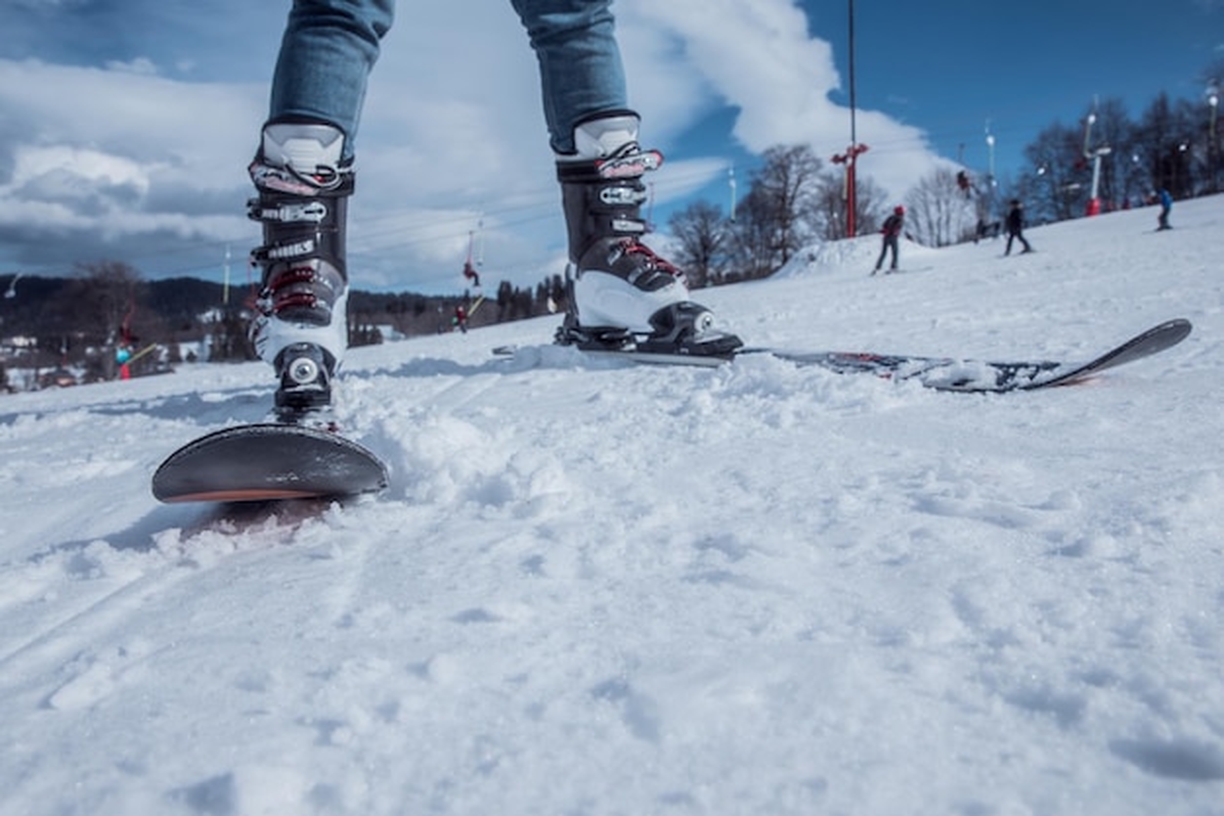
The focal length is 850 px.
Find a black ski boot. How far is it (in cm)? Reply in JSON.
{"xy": [300, 261], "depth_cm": 114.1}
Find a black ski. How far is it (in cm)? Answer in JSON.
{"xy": [947, 366], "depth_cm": 110.9}
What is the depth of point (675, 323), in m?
1.432
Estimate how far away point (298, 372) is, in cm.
102.0
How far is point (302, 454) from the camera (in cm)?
70.2
